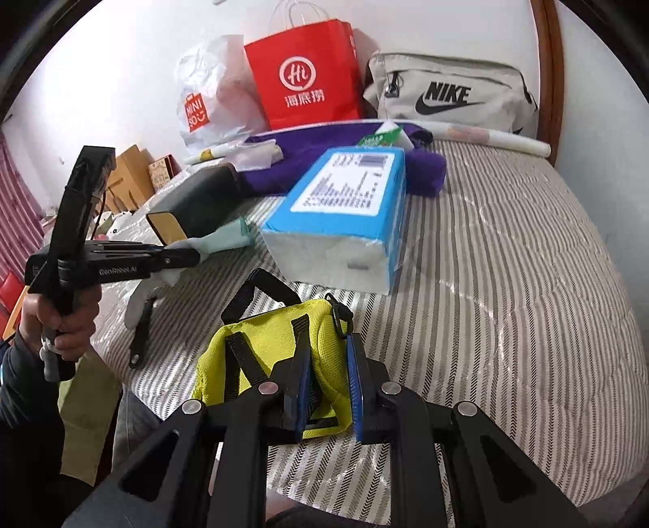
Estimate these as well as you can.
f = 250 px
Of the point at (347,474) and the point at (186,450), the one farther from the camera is the point at (347,474).
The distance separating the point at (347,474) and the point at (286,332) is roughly 9.5cm.
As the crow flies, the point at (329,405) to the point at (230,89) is 65.9cm.
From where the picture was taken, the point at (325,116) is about 48.3cm away.
